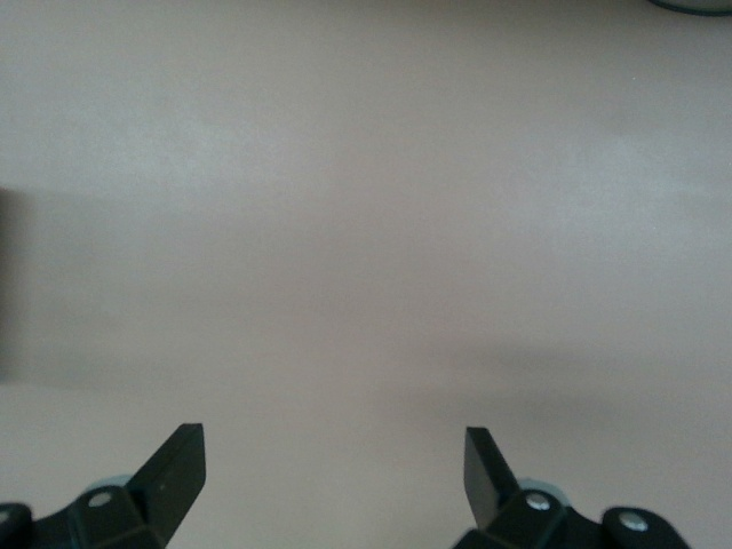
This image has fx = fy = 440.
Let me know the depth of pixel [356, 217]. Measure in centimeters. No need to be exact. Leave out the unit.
56
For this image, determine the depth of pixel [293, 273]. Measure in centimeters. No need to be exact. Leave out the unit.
57
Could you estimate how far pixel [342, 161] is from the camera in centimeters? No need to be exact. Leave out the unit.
56
